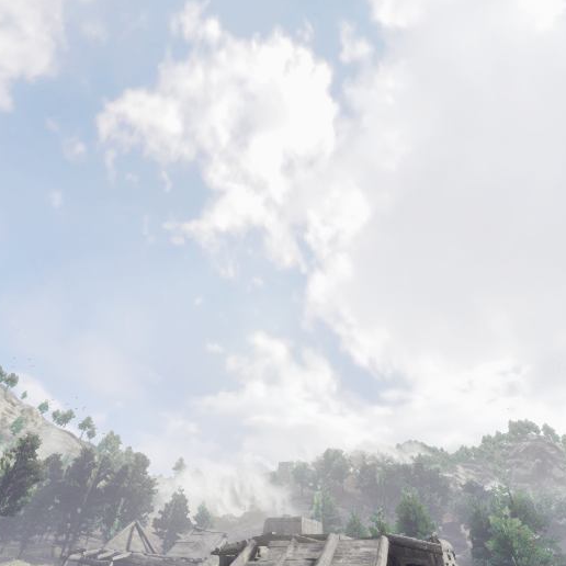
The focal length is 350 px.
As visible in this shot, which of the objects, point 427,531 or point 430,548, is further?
point 427,531

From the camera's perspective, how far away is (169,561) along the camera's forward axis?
1469 inches

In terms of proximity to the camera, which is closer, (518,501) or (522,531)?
(522,531)

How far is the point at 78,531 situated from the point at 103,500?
4704 millimetres

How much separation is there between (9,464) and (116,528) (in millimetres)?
25558

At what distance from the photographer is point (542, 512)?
70.3 m

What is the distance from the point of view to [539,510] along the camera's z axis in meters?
70.6

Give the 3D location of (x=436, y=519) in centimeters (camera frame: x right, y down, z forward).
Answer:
(3379, 5285, 8047)

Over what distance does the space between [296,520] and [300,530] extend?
87 centimetres

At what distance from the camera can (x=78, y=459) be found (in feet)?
214

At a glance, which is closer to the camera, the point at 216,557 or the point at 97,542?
the point at 216,557

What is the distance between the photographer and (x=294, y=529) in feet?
115

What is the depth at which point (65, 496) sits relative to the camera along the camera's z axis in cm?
5474

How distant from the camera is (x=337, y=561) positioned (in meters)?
15.8

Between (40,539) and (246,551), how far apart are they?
90.8 meters

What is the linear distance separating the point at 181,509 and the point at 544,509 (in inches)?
2759

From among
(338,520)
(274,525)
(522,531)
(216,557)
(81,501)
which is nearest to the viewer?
(522,531)

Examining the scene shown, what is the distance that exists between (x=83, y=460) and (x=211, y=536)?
133 feet

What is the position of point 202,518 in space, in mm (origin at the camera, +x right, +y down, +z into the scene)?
(-16657, 47875, 71536)

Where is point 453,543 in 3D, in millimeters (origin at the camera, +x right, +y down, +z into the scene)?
(38480, 59440, 82373)

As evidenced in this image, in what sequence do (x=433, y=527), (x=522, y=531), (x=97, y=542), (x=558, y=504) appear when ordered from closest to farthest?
(x=522, y=531) < (x=433, y=527) < (x=558, y=504) < (x=97, y=542)

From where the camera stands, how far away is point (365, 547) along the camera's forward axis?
53.5 feet

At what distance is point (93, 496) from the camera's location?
55740 mm
